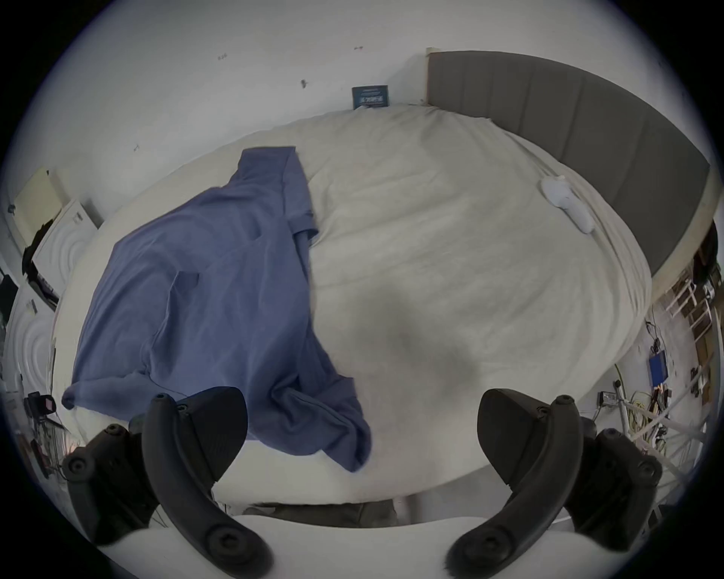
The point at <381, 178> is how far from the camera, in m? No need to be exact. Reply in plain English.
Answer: Seen from the camera, the point at <381, 178> lies at a depth of 0.31m.
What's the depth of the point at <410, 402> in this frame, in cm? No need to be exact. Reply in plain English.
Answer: From the viewpoint of this photo, the point at <410, 402> is 14cm away.
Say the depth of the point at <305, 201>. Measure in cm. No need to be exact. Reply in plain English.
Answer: The point at <305, 201> appears at a camera distance of 28cm.
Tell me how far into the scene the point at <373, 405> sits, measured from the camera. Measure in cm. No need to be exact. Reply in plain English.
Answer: The distance between the lens and the point at <373, 405> is 15cm.
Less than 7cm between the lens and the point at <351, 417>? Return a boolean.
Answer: False
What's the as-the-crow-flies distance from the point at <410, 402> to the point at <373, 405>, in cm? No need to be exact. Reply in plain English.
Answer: The actual distance between the point at <410, 402> and the point at <373, 405> is close to 3cm.
